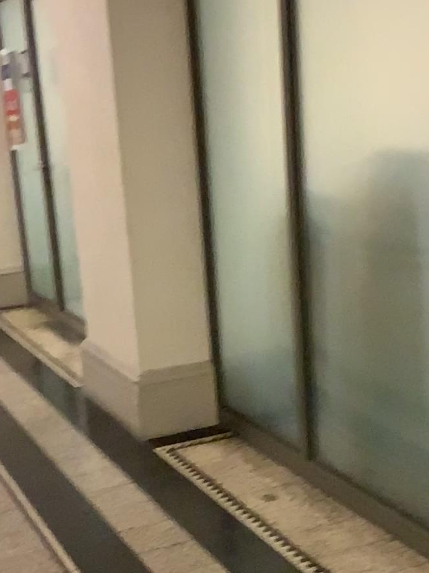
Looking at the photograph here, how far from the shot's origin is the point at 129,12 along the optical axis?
4229 mm

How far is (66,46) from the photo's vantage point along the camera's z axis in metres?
4.41

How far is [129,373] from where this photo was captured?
4508 mm

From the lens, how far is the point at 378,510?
3445 millimetres

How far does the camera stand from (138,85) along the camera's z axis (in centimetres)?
430

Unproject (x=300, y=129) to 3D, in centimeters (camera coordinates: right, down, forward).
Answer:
(29, -53, 357)

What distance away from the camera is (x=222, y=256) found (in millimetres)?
4328

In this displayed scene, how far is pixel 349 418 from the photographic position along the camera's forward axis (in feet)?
11.6

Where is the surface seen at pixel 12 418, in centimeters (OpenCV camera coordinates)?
(-95, 61, 484)

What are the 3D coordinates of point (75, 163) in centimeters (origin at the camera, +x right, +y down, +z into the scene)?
(-60, -53, 453)

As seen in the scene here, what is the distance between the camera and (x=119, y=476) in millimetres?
4035

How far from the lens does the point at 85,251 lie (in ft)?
15.2
